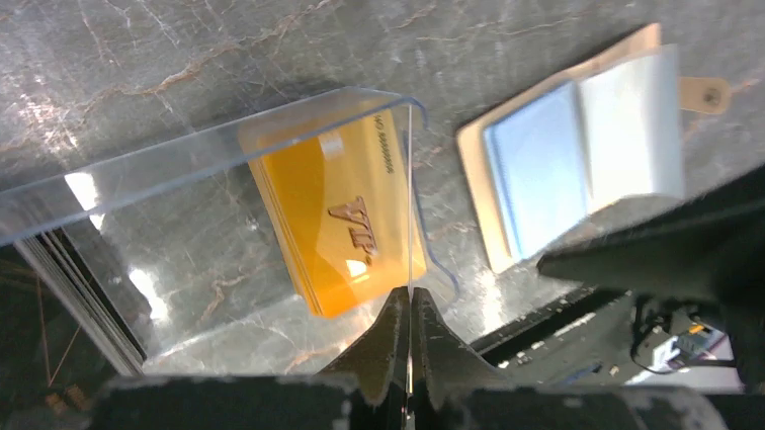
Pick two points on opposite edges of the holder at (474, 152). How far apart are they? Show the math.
True size ≈ 17.0 cm
Edge pixels: (475, 211), (723, 80)
Size in the image = √((723 - 475)² + (211 - 80)²) = 280 px
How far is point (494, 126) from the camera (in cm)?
23.4
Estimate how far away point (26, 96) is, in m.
0.152
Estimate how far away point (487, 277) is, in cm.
29.2
